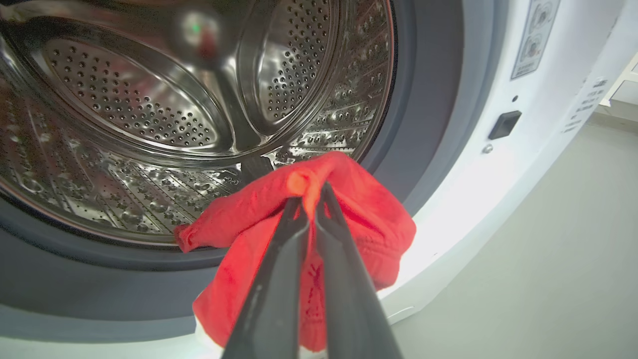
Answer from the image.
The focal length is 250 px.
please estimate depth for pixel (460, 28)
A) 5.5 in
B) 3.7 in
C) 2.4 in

A

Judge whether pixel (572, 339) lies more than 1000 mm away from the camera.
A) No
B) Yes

A

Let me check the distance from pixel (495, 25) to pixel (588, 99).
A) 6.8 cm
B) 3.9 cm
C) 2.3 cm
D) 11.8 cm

D

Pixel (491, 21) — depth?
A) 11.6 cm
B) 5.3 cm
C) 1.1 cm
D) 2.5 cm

A

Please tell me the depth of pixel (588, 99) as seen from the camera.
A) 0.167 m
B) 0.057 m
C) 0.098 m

A

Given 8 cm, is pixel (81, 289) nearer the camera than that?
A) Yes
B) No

B

